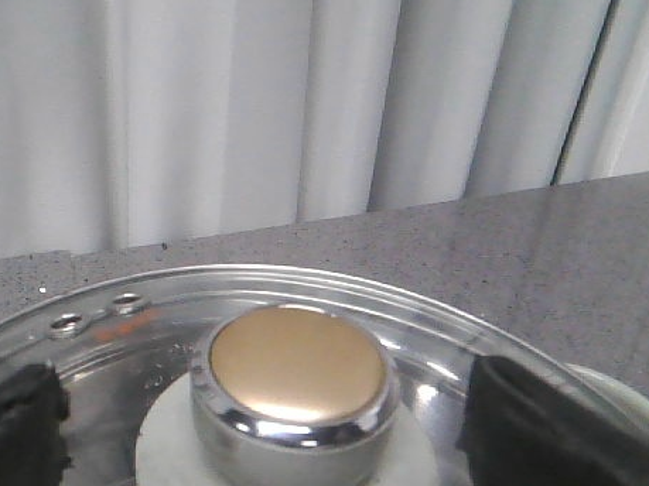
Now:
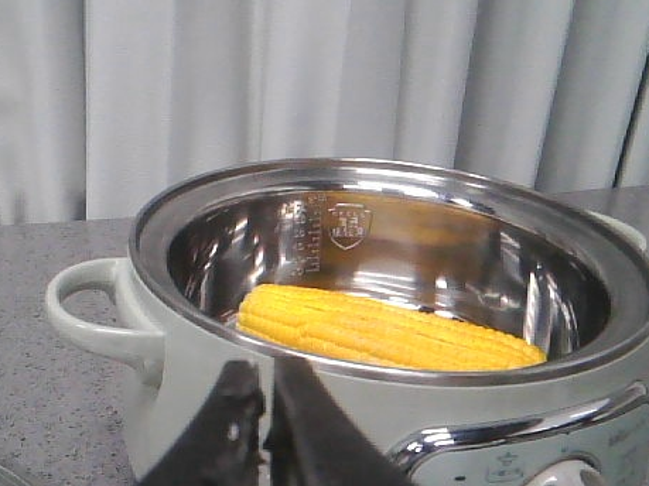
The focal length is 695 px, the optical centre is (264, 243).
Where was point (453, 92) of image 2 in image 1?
[374, 85]
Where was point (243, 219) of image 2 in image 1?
hidden
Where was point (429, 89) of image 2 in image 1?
[344, 82]
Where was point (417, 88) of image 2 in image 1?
[330, 79]
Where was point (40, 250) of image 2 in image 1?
out of view
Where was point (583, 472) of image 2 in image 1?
out of view
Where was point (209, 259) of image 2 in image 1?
out of view
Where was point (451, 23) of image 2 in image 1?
out of view
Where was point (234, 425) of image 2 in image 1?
on the gripper
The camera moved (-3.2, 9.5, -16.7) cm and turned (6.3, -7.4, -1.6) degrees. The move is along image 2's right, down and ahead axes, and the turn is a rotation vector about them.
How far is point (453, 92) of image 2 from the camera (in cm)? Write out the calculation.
Same point in image 1: (374, 85)
Lens distortion: small
Without the rotation = (374, 85) rotated by (-6.3, 7.4, 1.6) degrees = (469, 165)
Shift in y = 165 - 92 = 73 px
Pixels from centre = 165 - 243 = -78 px
Depth = (focal length · move down - pixels from centre · move ahead) / shift = (695 · 9.5 - (-78) · (-16.7)) / 73 = (6602.5 - 1302.6) / 73 = 5299.9 / 73 = 72.6 cm
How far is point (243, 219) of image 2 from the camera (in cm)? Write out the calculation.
Same point in image 1: hidden, so can't triangulate
Depth ≈ 41.4 cm
